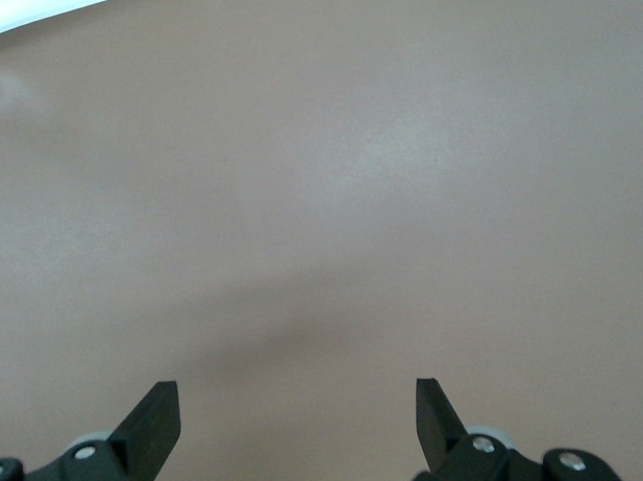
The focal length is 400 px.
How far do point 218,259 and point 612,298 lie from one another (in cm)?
63.1

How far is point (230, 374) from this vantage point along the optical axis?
667mm

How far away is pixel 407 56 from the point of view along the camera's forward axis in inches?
23.91

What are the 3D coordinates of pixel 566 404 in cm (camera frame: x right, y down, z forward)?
(40.1, 26.9, 65.2)

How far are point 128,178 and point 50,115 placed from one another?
15.9 centimetres

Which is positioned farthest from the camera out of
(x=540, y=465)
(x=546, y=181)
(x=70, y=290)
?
(x=70, y=290)

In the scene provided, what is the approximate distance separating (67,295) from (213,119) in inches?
14.83

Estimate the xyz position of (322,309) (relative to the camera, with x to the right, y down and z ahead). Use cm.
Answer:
(0.2, 11.2, 65.2)

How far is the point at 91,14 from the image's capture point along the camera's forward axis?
0.620m

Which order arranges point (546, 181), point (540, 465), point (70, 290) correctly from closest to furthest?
point (540, 465) → point (546, 181) → point (70, 290)

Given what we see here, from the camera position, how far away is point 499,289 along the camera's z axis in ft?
2.096

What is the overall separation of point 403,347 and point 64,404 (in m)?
0.579

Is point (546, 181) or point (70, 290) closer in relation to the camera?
point (546, 181)

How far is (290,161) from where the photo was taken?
0.632 metres

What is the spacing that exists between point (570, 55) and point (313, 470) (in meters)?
0.775

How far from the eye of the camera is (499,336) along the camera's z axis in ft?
2.119

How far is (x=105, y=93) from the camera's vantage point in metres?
0.632

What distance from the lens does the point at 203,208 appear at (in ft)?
2.112

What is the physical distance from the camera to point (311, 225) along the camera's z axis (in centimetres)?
64.0

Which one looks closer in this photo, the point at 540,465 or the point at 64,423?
the point at 540,465

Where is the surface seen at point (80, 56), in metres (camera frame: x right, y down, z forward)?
(-0.377, -0.288, 0.627)

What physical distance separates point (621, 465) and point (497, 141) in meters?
0.571

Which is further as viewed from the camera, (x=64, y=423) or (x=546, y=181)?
(x=64, y=423)
